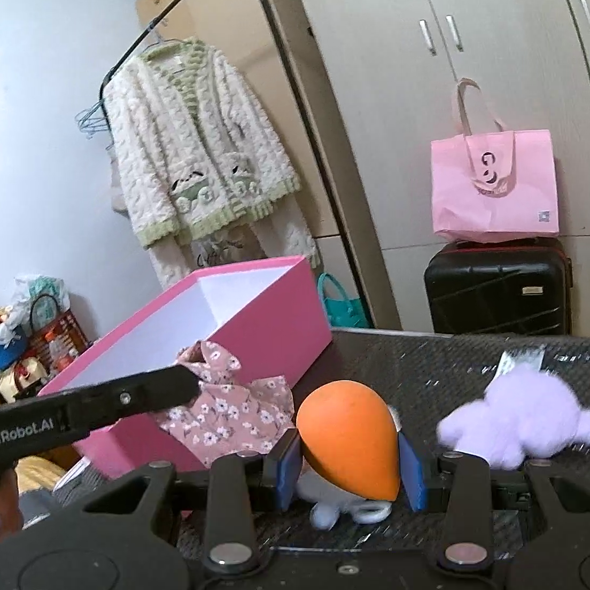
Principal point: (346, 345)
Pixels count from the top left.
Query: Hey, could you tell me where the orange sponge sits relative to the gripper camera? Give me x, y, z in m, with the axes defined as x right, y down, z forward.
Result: (0.000, 0.025, 0.131)
